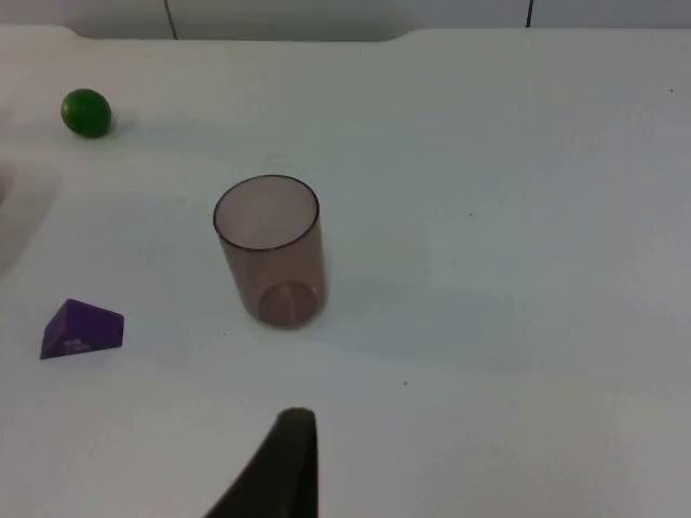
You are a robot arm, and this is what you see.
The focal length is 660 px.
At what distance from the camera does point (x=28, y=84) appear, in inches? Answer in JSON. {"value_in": 28.3}
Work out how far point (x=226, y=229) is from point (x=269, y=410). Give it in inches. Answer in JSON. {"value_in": 4.9}
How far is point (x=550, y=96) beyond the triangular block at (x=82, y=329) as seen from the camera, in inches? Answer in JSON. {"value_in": 6.9}
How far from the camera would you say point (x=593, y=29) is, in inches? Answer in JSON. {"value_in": 28.0}
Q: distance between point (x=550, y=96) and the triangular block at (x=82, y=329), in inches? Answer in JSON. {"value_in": 18.5}
